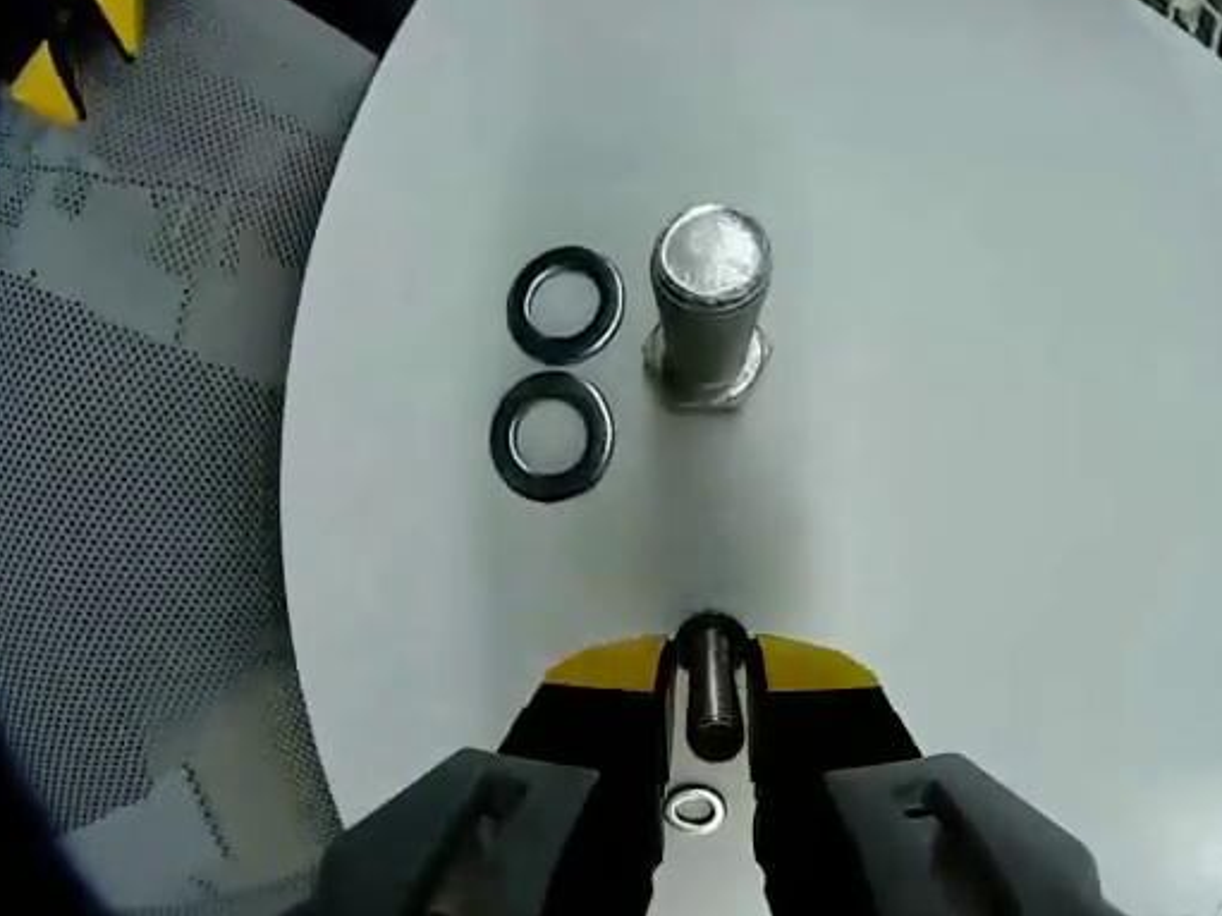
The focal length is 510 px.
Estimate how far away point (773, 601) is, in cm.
13.1
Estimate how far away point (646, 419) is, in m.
0.14
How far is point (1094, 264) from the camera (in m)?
0.14
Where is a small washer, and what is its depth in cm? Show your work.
Position in the image: (572, 259)
Edges: (523, 348), (609, 262)
Size in the image = √((609 - 523)² + (348 - 262)²) = 122 px
Real size ≈ 3.6 cm
Depth = focal length × real size / size in the image = 510 × 3.6 / 122 = 15.0 cm
